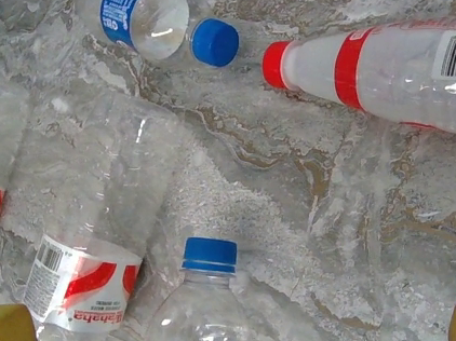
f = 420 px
If a robot mixed up left and right and fetched what it thought was the right one of the blue-labelled bottle near (x=164, y=22) and the red cap near (x=272, y=59) in this image, which would it bring, the red cap near (x=272, y=59) or the blue-labelled bottle near (x=164, y=22)? the blue-labelled bottle
Which way, right or left in the camera's view, would the blue-labelled bottle near (x=164, y=22) move if kicked on the side turned toward the red cap near (x=272, y=59)? left
